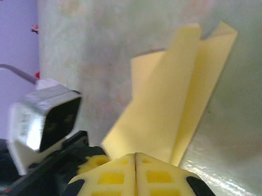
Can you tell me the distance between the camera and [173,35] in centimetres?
11.4

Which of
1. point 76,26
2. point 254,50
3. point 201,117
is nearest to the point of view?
point 254,50

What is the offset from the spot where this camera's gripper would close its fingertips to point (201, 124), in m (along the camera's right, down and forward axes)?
(0.042, -0.020, 0.008)

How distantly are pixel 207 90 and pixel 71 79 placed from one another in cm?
25.0

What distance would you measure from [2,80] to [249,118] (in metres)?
0.705

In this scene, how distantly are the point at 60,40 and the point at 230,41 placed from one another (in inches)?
13.16

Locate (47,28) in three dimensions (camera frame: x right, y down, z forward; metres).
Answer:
(-0.230, -0.191, 0.430)

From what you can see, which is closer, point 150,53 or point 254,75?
point 254,75

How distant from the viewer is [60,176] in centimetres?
12.8

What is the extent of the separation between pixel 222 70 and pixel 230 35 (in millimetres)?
19

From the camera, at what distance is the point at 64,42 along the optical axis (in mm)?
317

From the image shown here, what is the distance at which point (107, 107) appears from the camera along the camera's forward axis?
0.638ft

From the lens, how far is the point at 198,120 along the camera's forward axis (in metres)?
0.102

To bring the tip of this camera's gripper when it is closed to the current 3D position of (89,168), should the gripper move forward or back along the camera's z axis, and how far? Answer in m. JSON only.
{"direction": "forward", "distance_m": 0.042}

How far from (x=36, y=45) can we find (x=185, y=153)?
0.685 metres

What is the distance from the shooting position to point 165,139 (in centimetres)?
11.8

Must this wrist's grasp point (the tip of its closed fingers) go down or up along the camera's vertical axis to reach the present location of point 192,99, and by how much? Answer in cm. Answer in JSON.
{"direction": "up", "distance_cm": 3.5}

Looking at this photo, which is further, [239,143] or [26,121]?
[26,121]

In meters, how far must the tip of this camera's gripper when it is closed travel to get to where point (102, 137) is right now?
0.123

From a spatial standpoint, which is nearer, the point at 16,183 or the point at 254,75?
the point at 254,75

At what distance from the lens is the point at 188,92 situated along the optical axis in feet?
0.348

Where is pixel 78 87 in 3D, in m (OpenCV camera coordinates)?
(-0.091, -0.019, 0.268)

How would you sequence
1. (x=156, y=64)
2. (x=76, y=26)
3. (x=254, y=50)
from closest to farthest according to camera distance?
(x=254, y=50)
(x=156, y=64)
(x=76, y=26)

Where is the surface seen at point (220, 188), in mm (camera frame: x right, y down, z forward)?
(52, 53, 94)

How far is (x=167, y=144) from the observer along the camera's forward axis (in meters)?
0.118

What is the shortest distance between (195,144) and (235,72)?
0.165ft

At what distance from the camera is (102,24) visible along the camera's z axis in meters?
0.194
